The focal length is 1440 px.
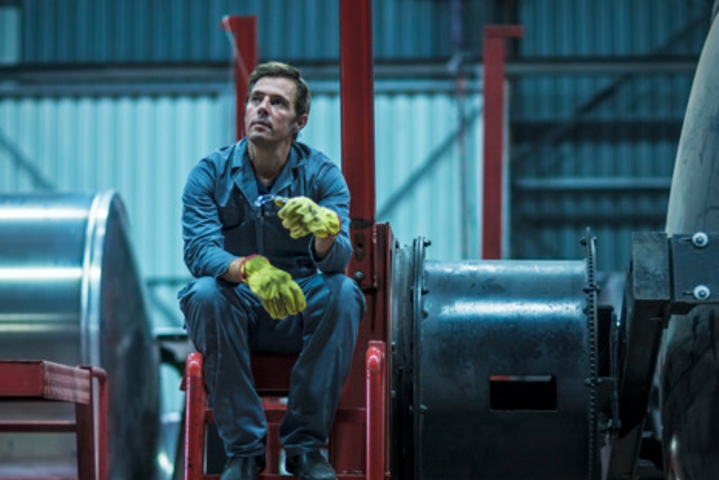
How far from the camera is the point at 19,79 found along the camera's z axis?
16022 mm

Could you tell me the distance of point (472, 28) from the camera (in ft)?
53.1

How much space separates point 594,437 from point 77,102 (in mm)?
11223

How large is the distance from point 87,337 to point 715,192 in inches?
161

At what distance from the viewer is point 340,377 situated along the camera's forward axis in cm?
516

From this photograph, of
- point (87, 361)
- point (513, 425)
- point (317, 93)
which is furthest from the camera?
point (317, 93)

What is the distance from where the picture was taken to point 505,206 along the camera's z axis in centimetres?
1554

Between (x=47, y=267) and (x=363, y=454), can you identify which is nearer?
(x=363, y=454)

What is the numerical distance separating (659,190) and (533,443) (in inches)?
425

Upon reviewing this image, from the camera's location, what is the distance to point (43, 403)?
815cm

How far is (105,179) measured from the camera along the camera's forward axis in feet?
51.1

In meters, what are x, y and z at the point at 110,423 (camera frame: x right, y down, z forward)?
(-1.46, 1.07, 8.42)

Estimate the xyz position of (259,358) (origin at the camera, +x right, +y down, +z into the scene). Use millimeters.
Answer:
(-373, 445, 5385)

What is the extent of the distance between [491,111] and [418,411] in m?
3.79

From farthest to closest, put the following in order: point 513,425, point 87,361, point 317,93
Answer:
point 317,93, point 87,361, point 513,425

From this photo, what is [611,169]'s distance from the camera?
641 inches

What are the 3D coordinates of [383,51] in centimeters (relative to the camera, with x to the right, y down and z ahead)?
(27, -212, 1625)

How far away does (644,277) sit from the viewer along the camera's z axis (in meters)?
4.95

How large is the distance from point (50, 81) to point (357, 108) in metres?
10.7

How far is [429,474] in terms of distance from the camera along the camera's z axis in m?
5.72

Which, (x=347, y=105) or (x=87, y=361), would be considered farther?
(x=87, y=361)

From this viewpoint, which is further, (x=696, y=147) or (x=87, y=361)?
(x=87, y=361)

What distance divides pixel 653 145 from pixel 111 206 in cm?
891
